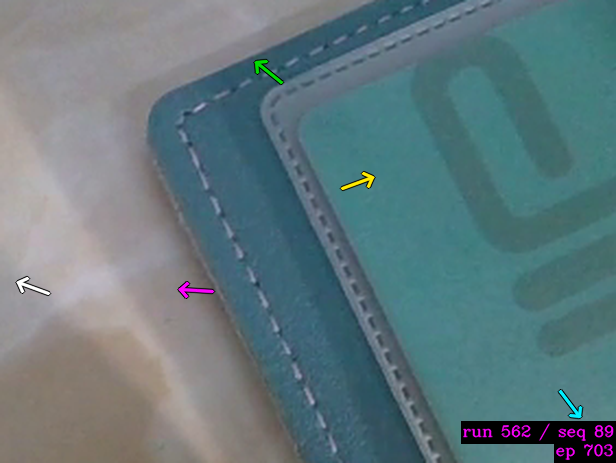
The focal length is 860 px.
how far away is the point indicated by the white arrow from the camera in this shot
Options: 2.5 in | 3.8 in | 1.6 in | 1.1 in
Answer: 3.8 in
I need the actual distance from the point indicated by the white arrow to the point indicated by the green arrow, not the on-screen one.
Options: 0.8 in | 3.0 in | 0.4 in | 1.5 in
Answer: 1.5 in
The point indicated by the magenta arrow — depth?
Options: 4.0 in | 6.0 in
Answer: 4.0 in
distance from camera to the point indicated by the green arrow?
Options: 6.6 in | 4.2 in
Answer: 4.2 in
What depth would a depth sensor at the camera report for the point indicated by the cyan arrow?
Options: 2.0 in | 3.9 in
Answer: 3.9 in
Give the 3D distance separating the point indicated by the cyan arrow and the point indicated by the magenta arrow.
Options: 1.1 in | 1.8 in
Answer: 1.8 in
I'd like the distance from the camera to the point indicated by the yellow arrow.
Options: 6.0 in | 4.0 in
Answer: 4.0 in
